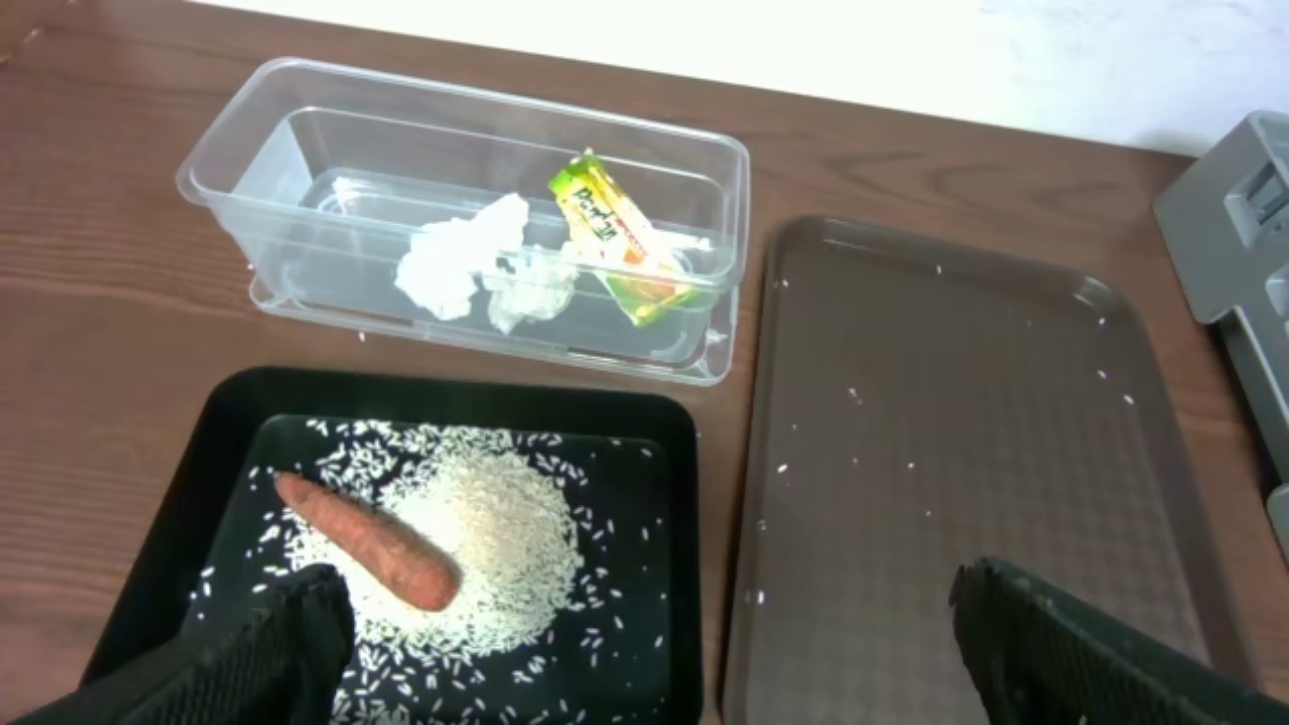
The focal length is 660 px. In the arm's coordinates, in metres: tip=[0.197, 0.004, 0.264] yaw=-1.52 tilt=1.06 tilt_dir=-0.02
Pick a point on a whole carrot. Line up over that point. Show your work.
Whole carrot: at (395, 554)
Spot straight below the gripper: below the image
Error right in the image ≈ -0.096 m
Error up in the image ≈ 0.082 m
Image right, in the arm's axes = (cos(yaw), sin(yaw)) = (cos(-1.52), sin(-1.52)) = (0.051, -0.999)
Image up, in the arm's axes = (-sin(yaw), cos(yaw)) = (0.999, 0.051)
Move = error right · image right + error up · image up = -0.096 · (0.051, -0.999) + 0.082 · (0.999, 0.051) = (0.077, 0.100) m
Target = tip + move = (0.197, 0.004) + (0.077, 0.100) = (0.274, 0.104) m
Length of the move = √(0.077² + 0.100²) = 0.126 m
Lined up already (within 0.02 m)? 0.126 ≥ 0.02, so no
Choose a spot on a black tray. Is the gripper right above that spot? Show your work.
Black tray: at (266, 399)
Spot straight below the gripper: below the image
Error right in the image ≈ -0.191 m
Error up in the image ≈ 0.171 m
Image right, in the arm's axes = (cos(yaw), sin(yaw)) = (cos(-1.52), sin(-1.52)) = (0.051, -0.999)
Image up, in the arm's axes = (-sin(yaw), cos(yaw)) = (0.999, 0.051)
Move = error right · image right + error up · image up = -0.191 · (0.051, -0.999) + 0.171 · (0.999, 0.051) = (0.161, 0.200) m
Target = tip + move = (0.197, 0.004) + (0.161, 0.200) = (0.358, 0.204) m
Length of the move = √(0.161² + 0.200²) = 0.257 m
Lined up (within 0.02 m)? 0.257 ≥ 0.02, so no
